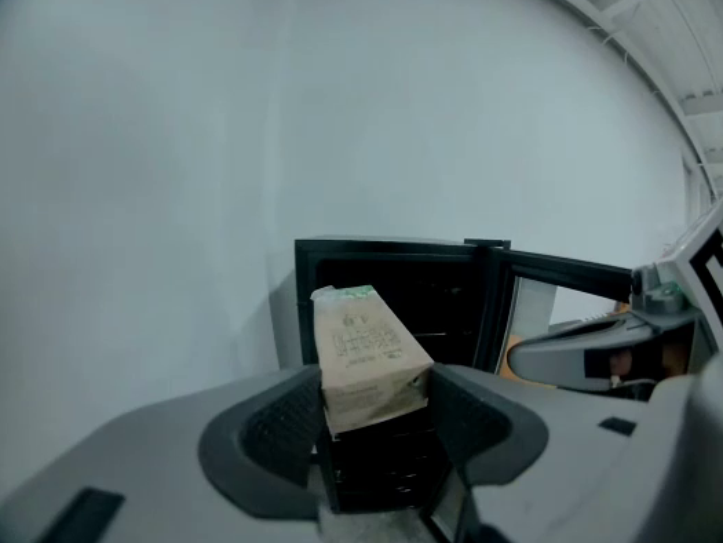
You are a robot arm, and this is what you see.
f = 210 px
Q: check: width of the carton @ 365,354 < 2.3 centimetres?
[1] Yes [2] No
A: [2] No
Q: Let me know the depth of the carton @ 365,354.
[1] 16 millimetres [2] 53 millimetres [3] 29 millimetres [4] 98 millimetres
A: [4] 98 millimetres
